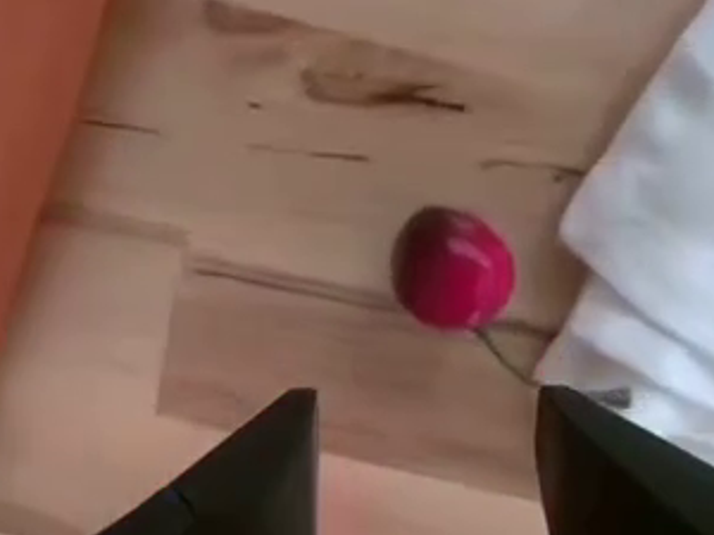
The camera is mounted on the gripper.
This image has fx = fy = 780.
Q1. I need the width of the red cherry seen at x=453, y=260.
A1. 0.9 inches.

Q2. Estimate how far from the lens the red cherry seen at x=453, y=260 is.
A2. 5.4 inches.

